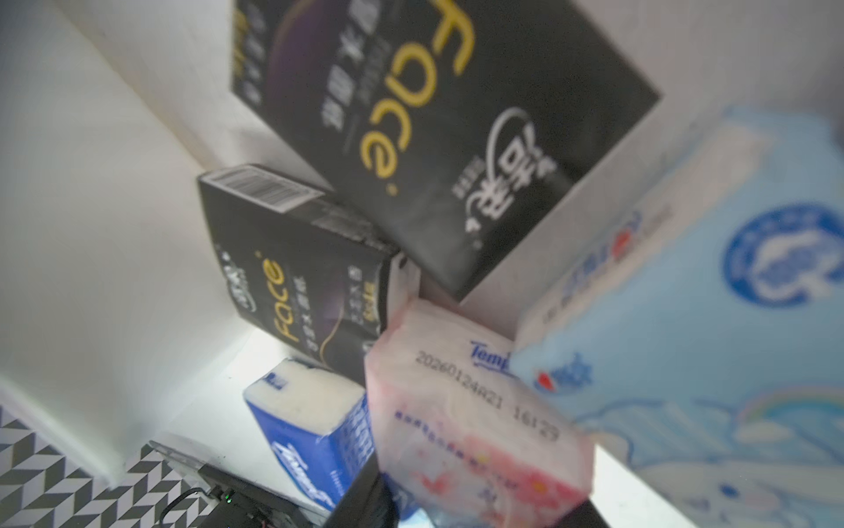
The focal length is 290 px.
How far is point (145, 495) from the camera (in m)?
0.52
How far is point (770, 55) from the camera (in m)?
0.04
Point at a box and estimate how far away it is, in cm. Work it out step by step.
Pixel: (318, 277)
Opposite edges: (203, 207), (387, 317)
Apparent span = sqrt((387 - 203)^2 + (317 - 207)^2) = 214 px
Real span: about 5.5 cm
Distance = focal length * real span / apparent span = 290 * 5.5 / 214 = 7.5 cm
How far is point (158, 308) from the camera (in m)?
0.08
